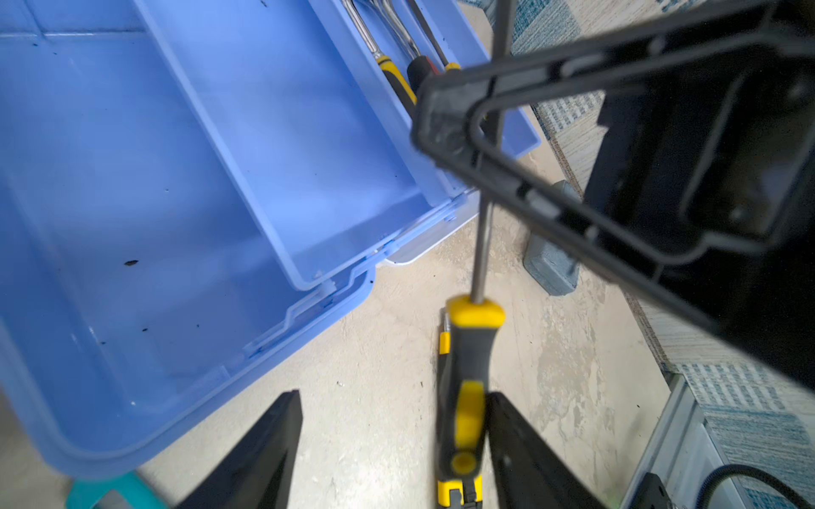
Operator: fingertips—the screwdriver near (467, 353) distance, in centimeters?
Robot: About 3.3 cm
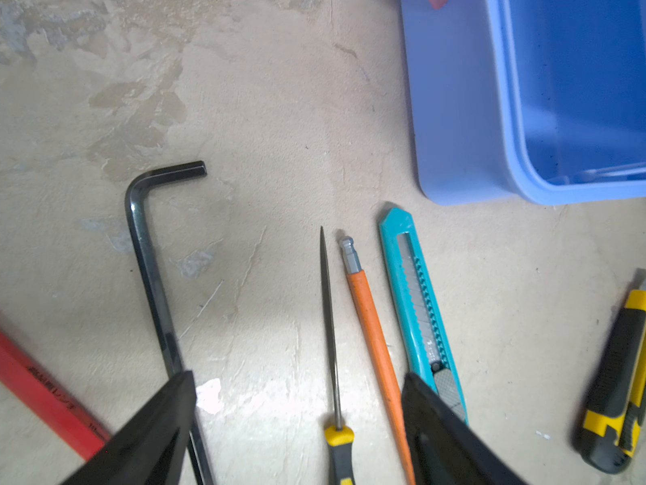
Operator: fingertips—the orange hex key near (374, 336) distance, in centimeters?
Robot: About 9.0 cm
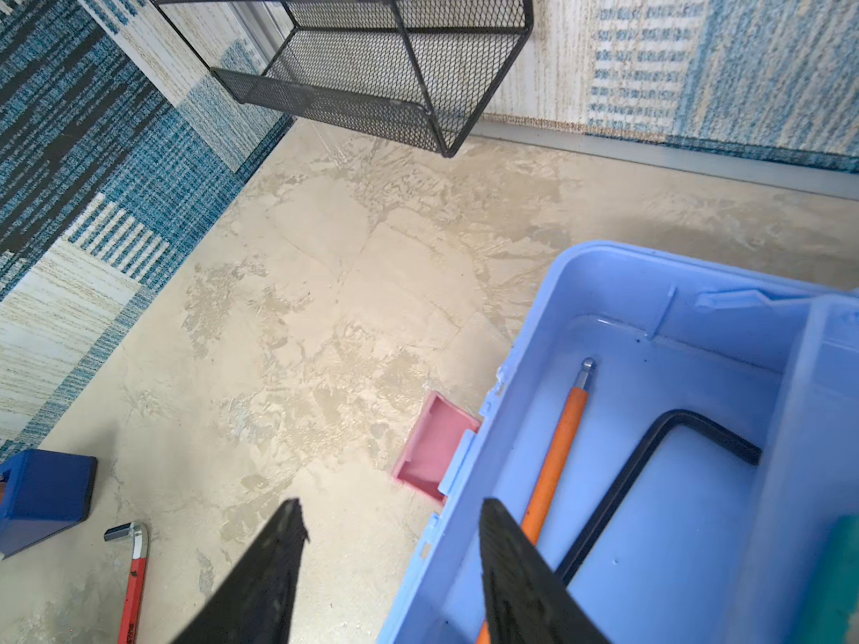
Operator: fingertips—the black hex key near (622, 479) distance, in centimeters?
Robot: About 17.4 cm
